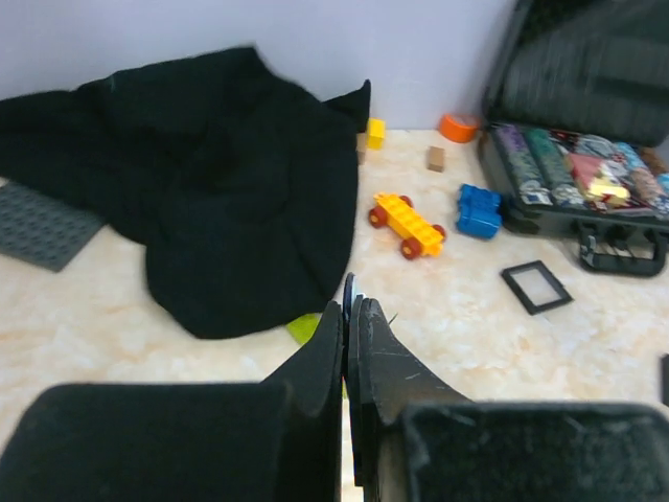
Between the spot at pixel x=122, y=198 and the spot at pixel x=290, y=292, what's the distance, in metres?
about 0.235 m

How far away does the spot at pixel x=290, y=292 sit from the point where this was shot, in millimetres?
about 464 mm

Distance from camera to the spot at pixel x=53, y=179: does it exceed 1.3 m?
no

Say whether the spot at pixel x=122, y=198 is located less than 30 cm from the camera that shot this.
no

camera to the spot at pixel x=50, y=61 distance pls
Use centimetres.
about 56.6 cm

